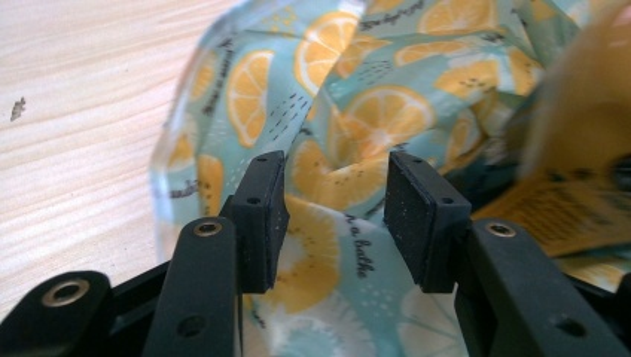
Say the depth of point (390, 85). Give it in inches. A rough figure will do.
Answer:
6 inches, roughly.
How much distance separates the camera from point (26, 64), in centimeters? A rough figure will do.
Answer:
Looks like 19 centimeters.
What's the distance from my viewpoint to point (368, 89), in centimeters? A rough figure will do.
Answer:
Its depth is about 15 centimeters.
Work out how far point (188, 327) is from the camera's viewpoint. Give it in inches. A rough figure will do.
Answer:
Approximately 2 inches.
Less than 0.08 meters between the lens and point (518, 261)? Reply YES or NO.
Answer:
YES
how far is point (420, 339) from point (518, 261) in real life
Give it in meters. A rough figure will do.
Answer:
Close to 0.06 meters.
